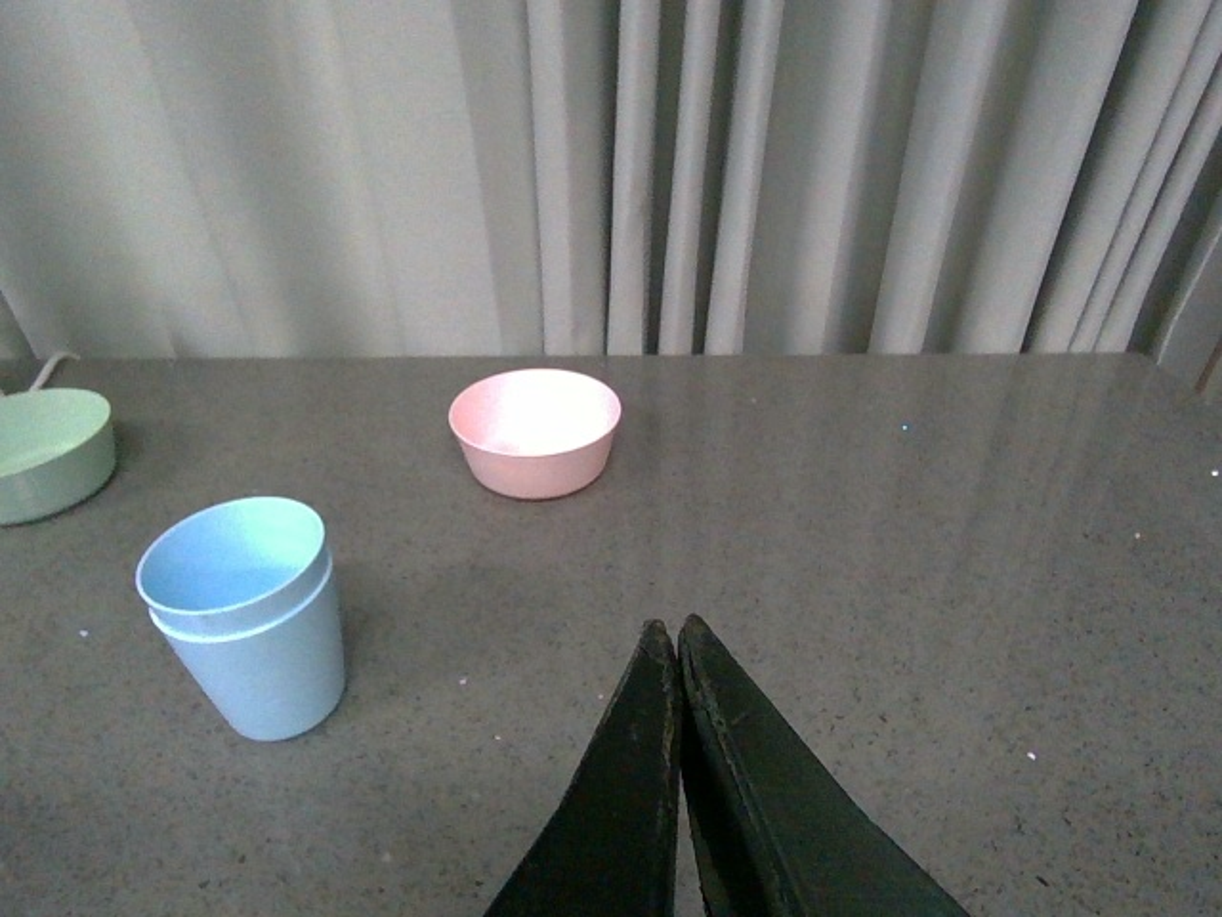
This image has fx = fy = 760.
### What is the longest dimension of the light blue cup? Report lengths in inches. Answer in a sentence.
The overall length of the light blue cup works out to 4.4 inches.

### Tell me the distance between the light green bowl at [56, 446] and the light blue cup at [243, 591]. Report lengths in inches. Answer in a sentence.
A straight line from the light green bowl at [56, 446] to the light blue cup at [243, 591] would be 12.3 inches long.

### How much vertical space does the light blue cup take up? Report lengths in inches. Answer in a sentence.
As it sits, the light blue cup is 3.7 inches tall.

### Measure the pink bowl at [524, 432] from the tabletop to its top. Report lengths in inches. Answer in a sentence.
As it sits, the pink bowl at [524, 432] is 1.8 inches tall.

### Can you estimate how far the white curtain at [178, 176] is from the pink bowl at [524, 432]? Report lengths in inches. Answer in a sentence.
The pink bowl at [524, 432] and the white curtain at [178, 176] sit about 14.4 inches from each other.

